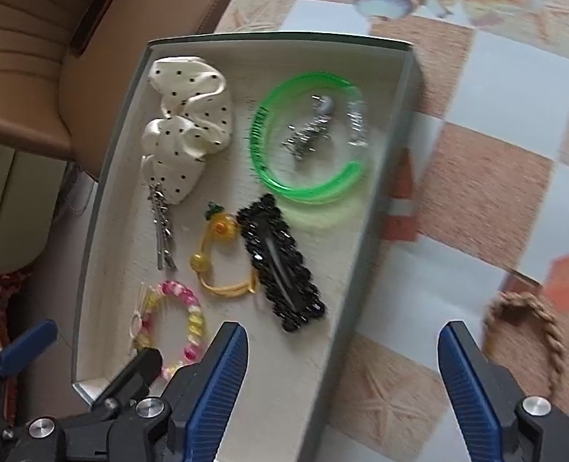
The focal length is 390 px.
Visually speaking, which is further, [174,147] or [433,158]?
[174,147]

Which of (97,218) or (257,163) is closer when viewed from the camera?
(257,163)

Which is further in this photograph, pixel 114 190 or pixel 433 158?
pixel 114 190

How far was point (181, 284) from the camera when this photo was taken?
0.270m

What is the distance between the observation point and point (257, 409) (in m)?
0.236

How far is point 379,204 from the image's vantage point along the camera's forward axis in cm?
19.0

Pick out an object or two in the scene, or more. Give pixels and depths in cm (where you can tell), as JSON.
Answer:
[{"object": "white tray", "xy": [280, 392], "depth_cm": 22.9}, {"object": "braided brown bracelet", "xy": [531, 325]}]

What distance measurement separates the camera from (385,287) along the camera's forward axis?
20.8 cm

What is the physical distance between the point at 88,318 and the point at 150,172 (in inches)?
5.25

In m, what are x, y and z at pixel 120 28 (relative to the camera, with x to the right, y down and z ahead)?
(-0.301, -0.349, 0.581)

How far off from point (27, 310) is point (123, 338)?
1.653 m

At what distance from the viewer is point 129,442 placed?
0.229 ft

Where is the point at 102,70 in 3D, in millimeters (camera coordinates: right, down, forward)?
(-325, -273, 589)

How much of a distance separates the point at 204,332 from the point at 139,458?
0.641 ft

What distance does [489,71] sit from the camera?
18.7 centimetres

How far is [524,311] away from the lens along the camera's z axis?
17.0 cm

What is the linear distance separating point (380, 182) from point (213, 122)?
0.120m

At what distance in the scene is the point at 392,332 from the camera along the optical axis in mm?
204
